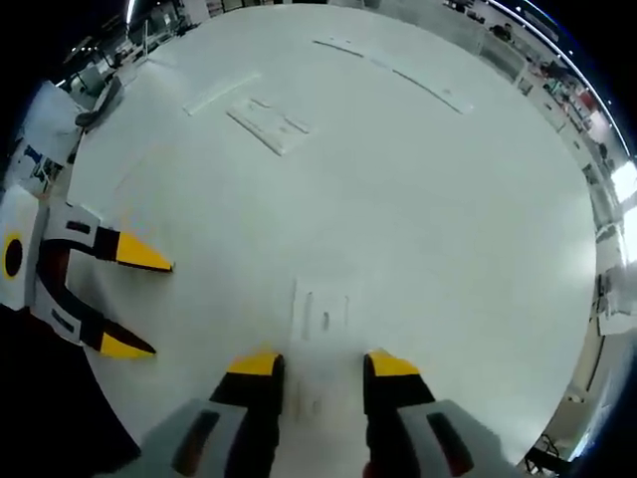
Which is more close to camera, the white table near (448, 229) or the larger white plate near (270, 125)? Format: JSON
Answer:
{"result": "white table"}
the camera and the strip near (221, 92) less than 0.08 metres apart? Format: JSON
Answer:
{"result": false}
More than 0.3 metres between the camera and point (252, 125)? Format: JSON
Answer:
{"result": false}
